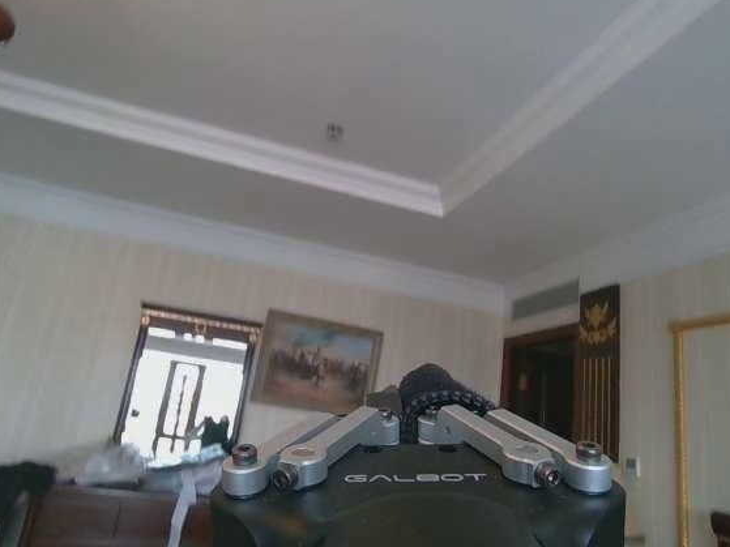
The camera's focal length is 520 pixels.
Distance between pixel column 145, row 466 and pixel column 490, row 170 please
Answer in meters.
About 2.302 meters.
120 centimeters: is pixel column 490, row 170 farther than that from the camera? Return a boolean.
True
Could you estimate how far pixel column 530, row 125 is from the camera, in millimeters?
About 2049 millimeters.
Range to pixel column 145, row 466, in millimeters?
About 2685 millimeters.
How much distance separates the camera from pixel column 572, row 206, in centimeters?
About 253.6 centimeters.
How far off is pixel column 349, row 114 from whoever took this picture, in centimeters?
About 224.9 centimeters.
